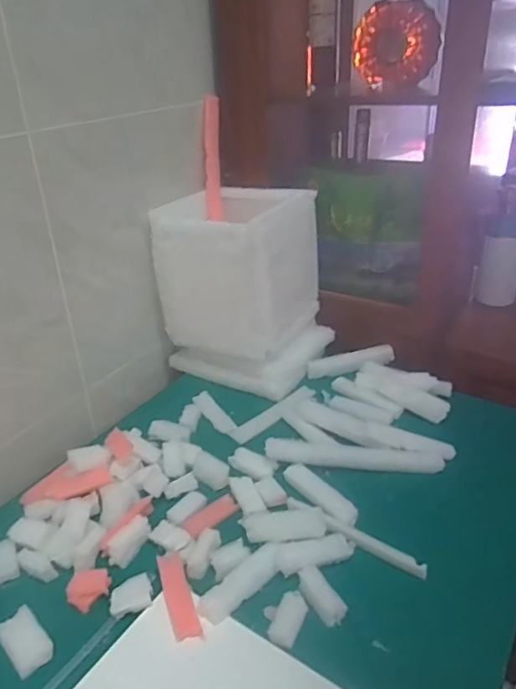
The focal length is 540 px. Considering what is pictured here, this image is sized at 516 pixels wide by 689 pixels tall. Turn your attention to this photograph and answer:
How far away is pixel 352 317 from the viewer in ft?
3.34

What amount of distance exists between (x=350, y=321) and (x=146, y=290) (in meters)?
0.39

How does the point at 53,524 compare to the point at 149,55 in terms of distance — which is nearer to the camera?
the point at 53,524

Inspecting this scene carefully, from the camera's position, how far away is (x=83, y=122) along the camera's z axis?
724 millimetres

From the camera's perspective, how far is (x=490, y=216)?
1.03 m

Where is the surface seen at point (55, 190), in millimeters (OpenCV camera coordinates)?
(-282, -214, 729)

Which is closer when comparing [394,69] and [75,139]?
[75,139]

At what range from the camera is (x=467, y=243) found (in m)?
1.04

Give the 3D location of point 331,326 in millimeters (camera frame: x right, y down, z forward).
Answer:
(140, -35, 1030)

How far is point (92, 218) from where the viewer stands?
78.6cm

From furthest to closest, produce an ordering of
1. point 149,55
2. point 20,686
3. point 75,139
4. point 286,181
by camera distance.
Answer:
point 286,181 > point 149,55 > point 75,139 > point 20,686

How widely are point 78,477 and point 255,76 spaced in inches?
27.04

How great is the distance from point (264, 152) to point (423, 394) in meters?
0.49

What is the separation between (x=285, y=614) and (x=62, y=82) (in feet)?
2.28

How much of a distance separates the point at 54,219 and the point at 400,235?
24.93 inches

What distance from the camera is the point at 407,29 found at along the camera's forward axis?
3.040ft

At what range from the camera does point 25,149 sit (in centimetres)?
67.7

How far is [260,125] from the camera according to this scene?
0.92 meters

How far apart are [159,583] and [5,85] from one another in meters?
0.61

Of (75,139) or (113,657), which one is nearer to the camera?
(113,657)

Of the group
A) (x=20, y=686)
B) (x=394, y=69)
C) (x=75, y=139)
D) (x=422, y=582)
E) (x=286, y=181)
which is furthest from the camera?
(x=286, y=181)

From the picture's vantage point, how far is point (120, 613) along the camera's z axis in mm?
567

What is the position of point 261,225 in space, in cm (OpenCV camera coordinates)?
(0.5, -18.2, 80.8)
